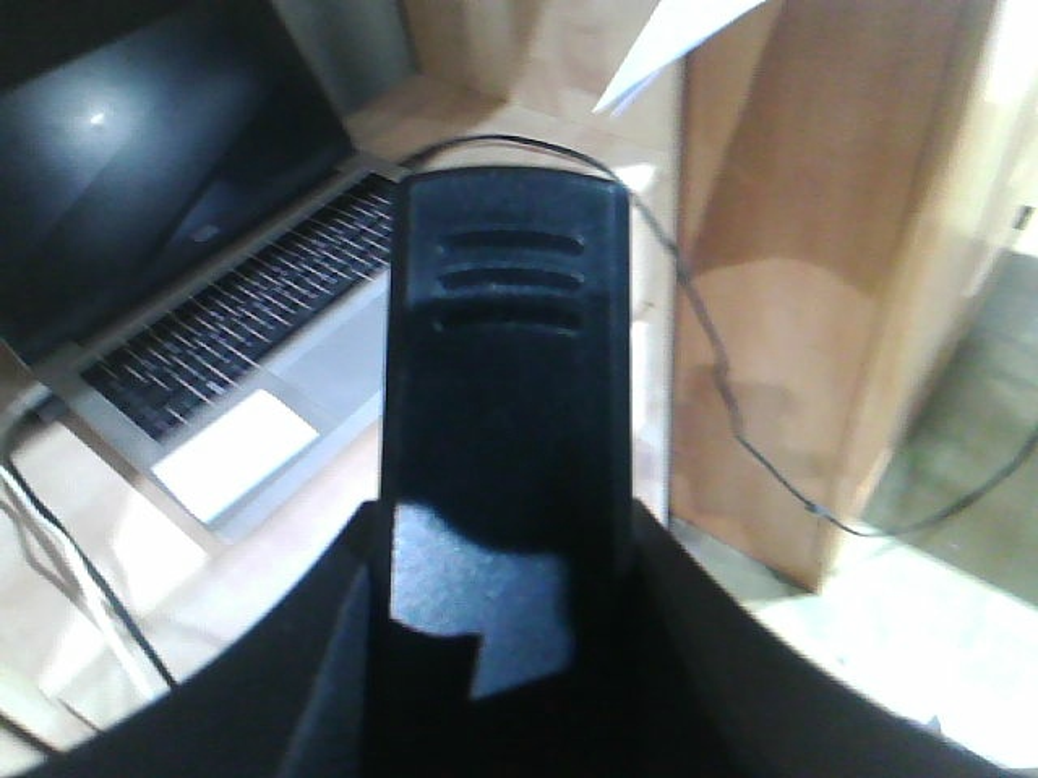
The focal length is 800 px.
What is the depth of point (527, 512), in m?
0.10
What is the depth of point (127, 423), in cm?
53.1
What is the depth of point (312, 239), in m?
0.65
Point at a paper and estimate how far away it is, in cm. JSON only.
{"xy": [261, 433], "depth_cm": 50.4}
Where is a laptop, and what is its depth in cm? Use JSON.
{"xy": [197, 218], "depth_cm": 64.6}
